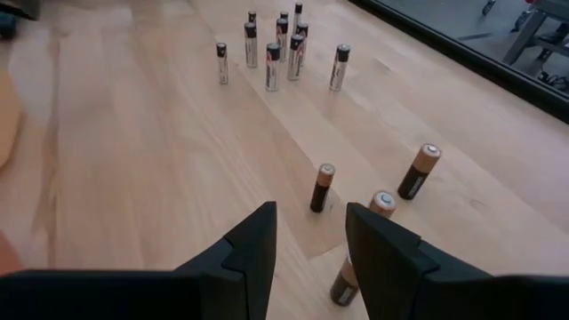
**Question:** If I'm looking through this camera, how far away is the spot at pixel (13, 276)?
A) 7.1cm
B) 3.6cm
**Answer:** B)

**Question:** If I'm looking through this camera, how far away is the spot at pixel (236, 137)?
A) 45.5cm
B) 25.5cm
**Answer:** B)

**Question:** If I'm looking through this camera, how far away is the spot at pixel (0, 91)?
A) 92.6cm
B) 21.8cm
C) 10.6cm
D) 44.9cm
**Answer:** B)

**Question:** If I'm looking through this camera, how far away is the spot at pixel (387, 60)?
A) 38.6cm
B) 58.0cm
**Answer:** A)

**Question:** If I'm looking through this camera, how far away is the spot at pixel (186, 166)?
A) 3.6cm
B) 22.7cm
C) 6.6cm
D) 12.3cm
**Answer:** B)

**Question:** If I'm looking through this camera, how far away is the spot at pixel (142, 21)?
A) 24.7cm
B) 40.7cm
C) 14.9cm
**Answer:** B)

